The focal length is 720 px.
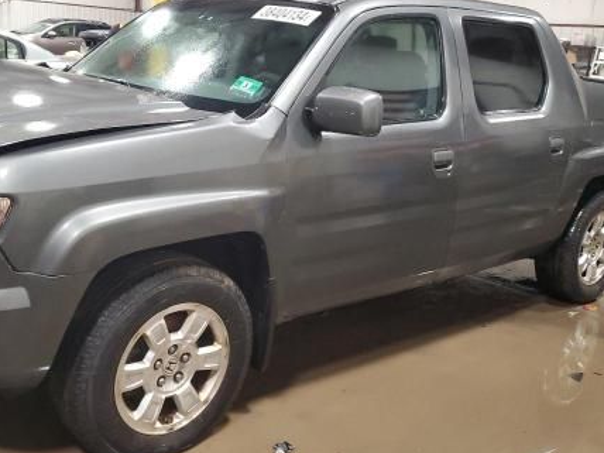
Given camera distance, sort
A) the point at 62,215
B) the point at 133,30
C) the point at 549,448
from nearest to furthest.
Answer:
1. the point at 62,215
2. the point at 549,448
3. the point at 133,30

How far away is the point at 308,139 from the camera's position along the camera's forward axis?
269cm

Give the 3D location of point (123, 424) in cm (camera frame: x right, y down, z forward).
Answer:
(-60, 66, 240)

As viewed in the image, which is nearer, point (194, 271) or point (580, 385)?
point (194, 271)

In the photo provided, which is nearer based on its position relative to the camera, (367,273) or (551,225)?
(367,273)

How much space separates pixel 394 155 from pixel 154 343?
1.27m

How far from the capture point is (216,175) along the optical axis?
7.95ft

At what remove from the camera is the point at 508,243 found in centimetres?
383

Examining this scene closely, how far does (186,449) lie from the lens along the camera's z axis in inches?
104

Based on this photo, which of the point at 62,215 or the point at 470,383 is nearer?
the point at 62,215

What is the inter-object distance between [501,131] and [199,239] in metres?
1.74

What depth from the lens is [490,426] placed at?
123 inches

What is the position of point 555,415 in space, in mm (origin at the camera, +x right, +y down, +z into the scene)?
(1106, 828, 3289)

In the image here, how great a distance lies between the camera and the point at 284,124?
8.59 ft

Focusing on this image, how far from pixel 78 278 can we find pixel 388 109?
1559 millimetres

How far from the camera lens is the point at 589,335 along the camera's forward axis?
4.29 m

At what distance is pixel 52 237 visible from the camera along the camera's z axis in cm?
206

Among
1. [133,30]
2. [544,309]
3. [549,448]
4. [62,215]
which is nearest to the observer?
[62,215]

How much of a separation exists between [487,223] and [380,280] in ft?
2.45

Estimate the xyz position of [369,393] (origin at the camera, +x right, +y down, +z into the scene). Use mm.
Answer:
(297, 746, 3292)

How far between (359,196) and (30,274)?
1.37 metres

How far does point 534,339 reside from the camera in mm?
4134

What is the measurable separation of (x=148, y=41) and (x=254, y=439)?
6.13 feet
